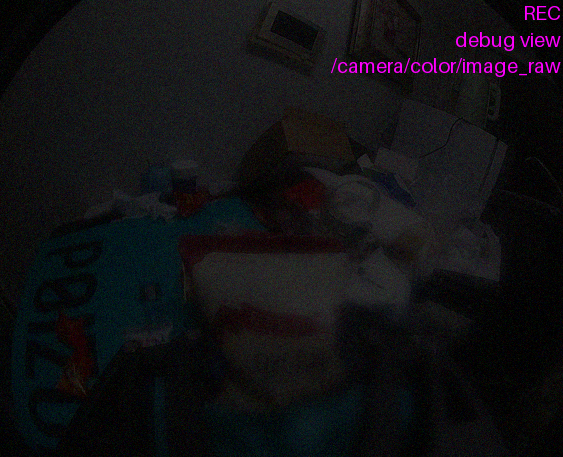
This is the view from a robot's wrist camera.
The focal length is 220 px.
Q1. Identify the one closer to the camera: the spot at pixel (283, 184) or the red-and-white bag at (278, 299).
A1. The red-and-white bag at (278, 299)

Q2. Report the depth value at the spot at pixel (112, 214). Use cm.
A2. 42.3 cm

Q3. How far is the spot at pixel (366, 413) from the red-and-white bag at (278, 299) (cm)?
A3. 5.2 cm

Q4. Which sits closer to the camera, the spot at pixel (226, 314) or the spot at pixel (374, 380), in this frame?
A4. The spot at pixel (374, 380)

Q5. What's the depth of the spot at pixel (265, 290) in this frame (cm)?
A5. 8.0 cm

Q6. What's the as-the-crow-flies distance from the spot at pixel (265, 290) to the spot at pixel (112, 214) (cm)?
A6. 54.5 cm

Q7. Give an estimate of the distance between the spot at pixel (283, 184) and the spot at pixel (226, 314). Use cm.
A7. 44.3 cm

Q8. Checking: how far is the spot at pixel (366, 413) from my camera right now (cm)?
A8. 4.2 cm

